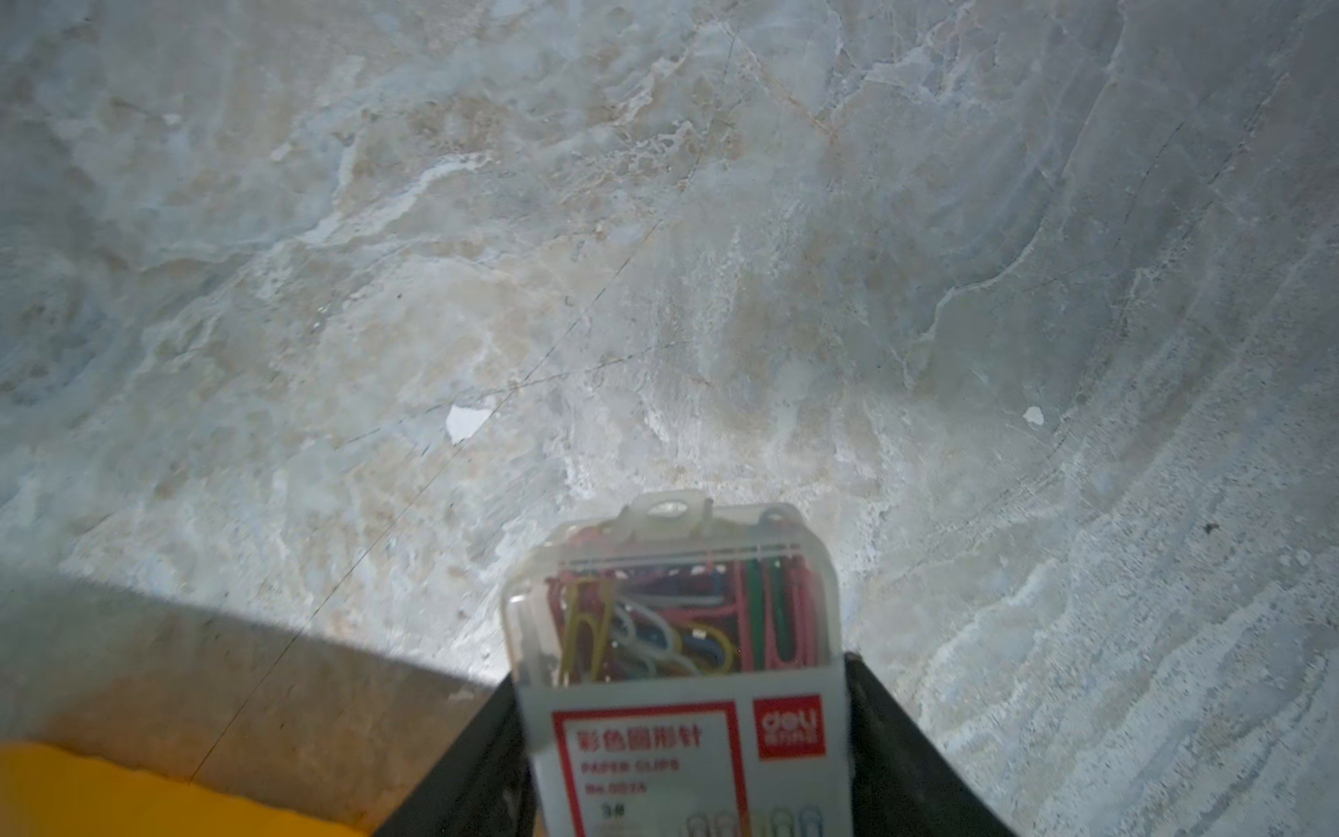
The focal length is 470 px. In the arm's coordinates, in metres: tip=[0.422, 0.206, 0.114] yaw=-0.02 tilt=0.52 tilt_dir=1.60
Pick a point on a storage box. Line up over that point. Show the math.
Storage box: at (653, 745)
Spot straight below the gripper: (682, 683)
Offset right in the picture ≈ -0.005 m
Offset up in the picture ≈ 0.000 m
Picture right, in the arm's axes = (cos(yaw), sin(yaw)) = (cos(-0.02), sin(-0.02)) = (1.000, -0.020)
Picture up, in the arm's axes = (-sin(yaw), cos(yaw)) = (0.020, 1.000)
Move = offset right × picture right + offset up × picture up = -0.005 × (1.000, -0.020) + 0.000 × (0.020, 1.000) = (-0.005, 0.000) m
Target = tip + move = (0.422, 0.206) + (-0.005, 0.000) = (0.417, 0.206) m
Length of the move = √((-0.005)² + 0.000²) = 0.005 m
Lined up to begin with (within 0.02 m)? 0.005 < 0.02, so yes
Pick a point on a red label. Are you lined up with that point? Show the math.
Red label: at (788, 719)
Spot straight below the gripper: (682, 683)
Offset right in the picture ≈ 0.017 m
Offset up in the picture ≈ 0.004 m
Picture right, in the arm's axes = (cos(yaw), sin(yaw)) = (cos(-0.02), sin(-0.02)) = (1.000, -0.020)
Picture up, in the arm's axes = (-sin(yaw), cos(yaw)) = (0.020, 1.000)
Move = offset right × picture right + offset up × picture up = 0.017 × (1.000, -0.020) + 0.004 × (0.020, 1.000) = (0.017, 0.004) m
Target = tip + move = (0.422, 0.206) + (0.017, 0.004) = (0.439, 0.210) m
Length of the move = √(0.017² + 0.004²) = 0.017 m
Lined up (within 0.02 m)? 0.017 < 0.02, so yes
